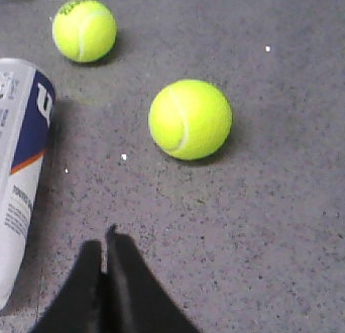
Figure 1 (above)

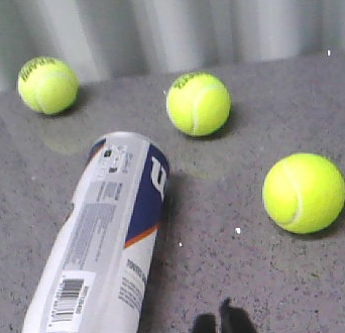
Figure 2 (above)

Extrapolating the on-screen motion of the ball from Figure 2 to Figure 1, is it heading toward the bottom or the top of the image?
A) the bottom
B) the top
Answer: B
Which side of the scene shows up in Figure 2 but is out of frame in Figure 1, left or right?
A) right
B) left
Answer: B
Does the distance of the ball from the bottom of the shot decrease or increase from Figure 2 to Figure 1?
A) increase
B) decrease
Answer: A
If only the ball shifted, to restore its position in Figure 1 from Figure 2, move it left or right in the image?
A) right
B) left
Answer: B
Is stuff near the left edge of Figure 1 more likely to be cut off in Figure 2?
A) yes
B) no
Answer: B
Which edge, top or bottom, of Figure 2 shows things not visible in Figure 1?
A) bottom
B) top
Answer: B
